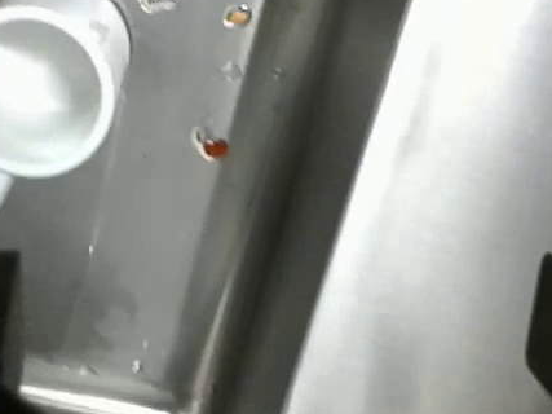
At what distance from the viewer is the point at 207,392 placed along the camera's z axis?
61.7 centimetres

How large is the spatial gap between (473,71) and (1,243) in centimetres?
32.5

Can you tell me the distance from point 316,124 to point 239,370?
158 mm

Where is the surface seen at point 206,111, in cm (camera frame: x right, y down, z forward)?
(-4.2, -5.6, 56.0)

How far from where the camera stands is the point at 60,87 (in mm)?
455

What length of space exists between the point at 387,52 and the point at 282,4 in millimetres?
160

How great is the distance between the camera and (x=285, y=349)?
0.466 meters

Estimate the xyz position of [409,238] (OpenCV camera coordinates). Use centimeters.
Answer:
(5.3, 1.3, 41.2)

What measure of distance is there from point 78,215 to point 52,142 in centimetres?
12.5

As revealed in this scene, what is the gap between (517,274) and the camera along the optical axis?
16.64 inches

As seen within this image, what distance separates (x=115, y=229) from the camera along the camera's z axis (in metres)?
0.584

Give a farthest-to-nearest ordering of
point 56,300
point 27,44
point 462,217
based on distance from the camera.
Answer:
1. point 56,300
2. point 27,44
3. point 462,217

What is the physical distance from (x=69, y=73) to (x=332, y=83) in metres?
0.140

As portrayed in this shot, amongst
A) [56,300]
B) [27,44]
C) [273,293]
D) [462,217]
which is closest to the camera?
[462,217]

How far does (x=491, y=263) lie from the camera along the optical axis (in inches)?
16.51

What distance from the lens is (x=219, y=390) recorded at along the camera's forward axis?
0.609 m

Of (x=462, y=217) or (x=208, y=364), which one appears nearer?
(x=462, y=217)

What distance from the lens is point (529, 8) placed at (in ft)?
1.247

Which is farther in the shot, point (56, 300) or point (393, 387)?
point (56, 300)

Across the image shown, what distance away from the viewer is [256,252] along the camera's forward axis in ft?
1.905

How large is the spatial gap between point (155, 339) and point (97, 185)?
112 millimetres

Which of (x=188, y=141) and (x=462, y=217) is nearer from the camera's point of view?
(x=462, y=217)

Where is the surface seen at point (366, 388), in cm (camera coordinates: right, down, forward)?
(3.8, 8.0, 43.8)
